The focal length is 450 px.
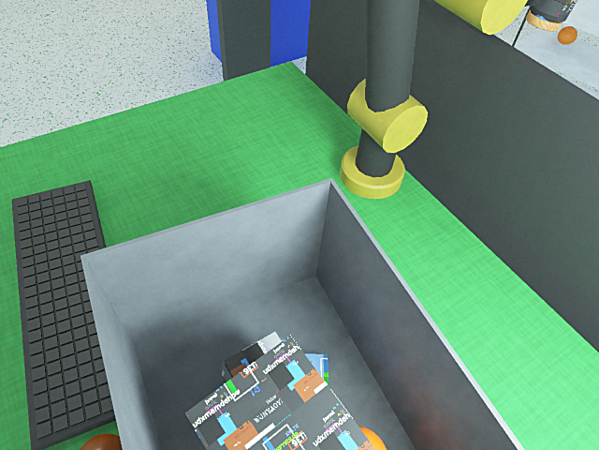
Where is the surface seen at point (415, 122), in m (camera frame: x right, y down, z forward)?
(0.189, -0.167, 0.739)

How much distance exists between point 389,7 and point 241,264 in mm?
382

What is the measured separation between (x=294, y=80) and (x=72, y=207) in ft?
1.89

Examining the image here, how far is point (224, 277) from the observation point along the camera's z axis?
2.017 feet

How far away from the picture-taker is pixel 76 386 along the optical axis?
0.59 meters

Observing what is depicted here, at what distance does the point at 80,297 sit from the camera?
67.1 cm

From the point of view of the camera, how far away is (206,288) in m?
0.62

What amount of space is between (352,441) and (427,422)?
0.422 ft

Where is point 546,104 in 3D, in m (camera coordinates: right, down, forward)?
(0.356, -0.174, 0.653)

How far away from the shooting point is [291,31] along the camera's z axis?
227.4 centimetres

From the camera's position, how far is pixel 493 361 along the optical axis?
660 millimetres

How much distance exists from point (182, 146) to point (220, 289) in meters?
0.39

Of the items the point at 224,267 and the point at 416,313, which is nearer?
the point at 416,313

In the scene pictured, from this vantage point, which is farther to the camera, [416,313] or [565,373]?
[565,373]

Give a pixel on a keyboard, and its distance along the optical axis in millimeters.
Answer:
(60, 314), 649 millimeters

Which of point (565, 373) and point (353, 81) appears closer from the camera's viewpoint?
point (565, 373)

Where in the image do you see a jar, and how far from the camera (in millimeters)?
(549, 15), 787 millimeters

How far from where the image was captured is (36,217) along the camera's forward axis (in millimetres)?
755

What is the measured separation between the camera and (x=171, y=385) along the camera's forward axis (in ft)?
2.00
